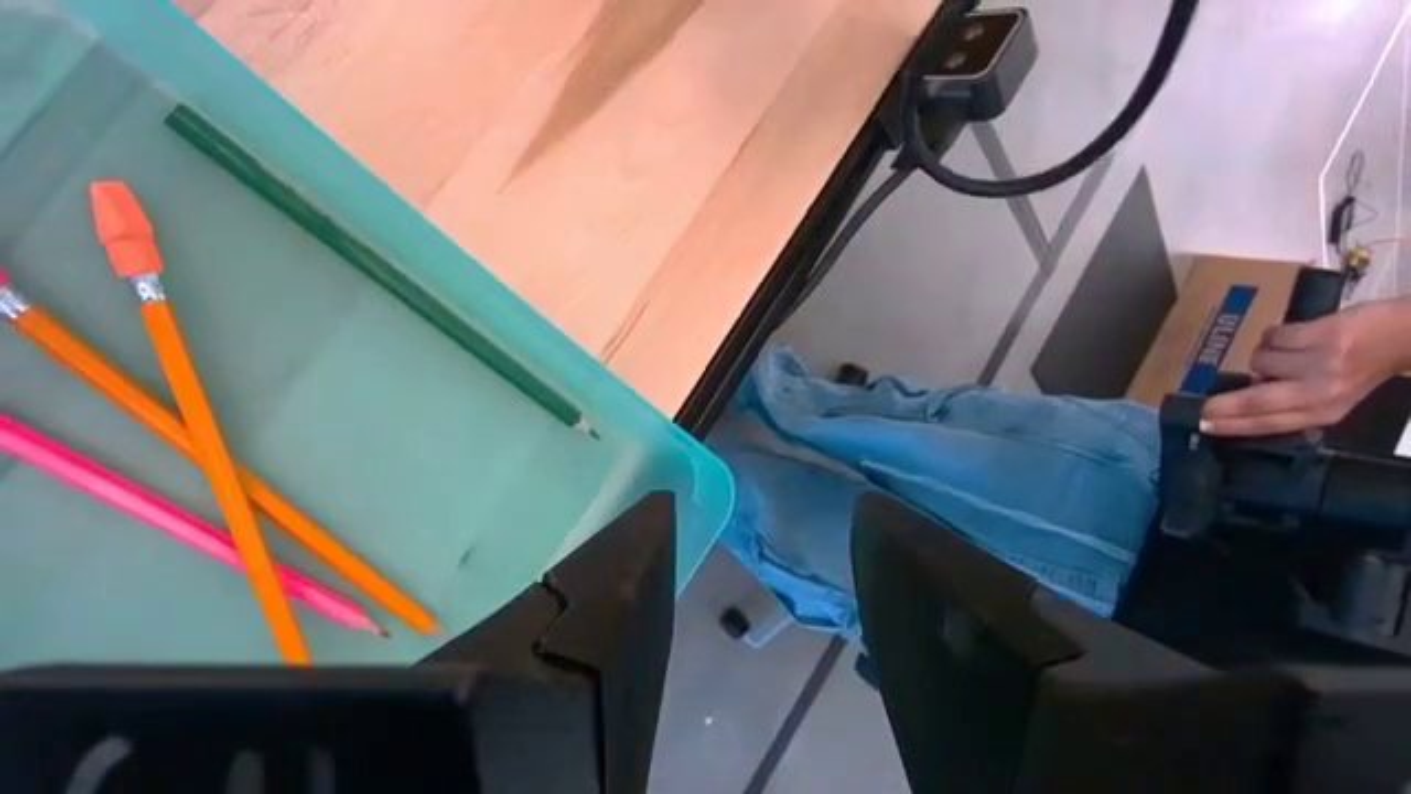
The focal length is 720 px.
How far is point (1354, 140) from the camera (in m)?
3.693
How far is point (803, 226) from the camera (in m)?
0.354
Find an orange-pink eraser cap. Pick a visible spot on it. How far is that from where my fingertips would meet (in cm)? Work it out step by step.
Where the fingertips would meet: pixel (776, 528), depth ≈ 11.0 cm
Orange-pink eraser cap: pixel (120, 217), depth ≈ 19.3 cm
Ahead = object depth − fingertip depth = 19.3 − 11.0 = 8.3 cm
Right of the fingertips ≈ -17.1 cm
Down from the fingertips ≈ -7.0 cm
Straight-line distance = √(ahead² + right² + down²) = √(8.3² + (-17.1)² + (-7.0)²) = 20.3 cm
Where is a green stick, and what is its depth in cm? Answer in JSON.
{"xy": [188, 124], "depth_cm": 20.0}
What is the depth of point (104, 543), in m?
0.211
